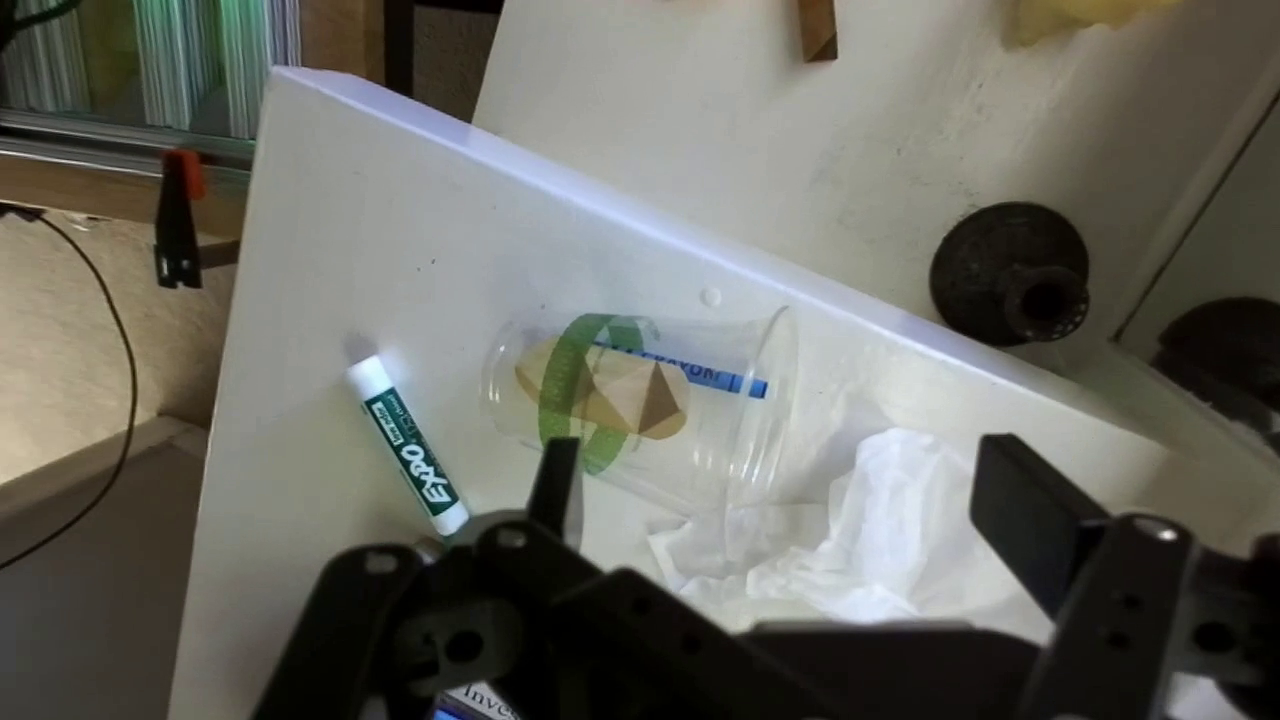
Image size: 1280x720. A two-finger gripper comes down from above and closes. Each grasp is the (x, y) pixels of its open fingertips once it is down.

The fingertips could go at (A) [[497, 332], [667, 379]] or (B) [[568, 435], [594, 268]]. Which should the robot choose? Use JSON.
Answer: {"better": "B", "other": "slips"}

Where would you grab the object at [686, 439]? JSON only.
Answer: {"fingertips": [[618, 488], [673, 330]]}

